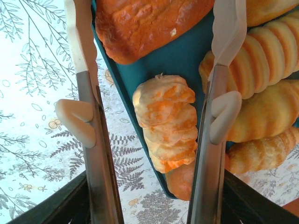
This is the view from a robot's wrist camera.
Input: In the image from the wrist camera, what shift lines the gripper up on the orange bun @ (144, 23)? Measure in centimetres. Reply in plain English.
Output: That's 0.6 centimeters left and 7.1 centimeters up.
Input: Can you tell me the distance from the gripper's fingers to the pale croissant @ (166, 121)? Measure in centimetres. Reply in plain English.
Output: Looks like 8.1 centimeters.
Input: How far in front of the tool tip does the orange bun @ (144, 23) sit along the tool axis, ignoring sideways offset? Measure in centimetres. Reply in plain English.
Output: 8.3 centimeters ahead.
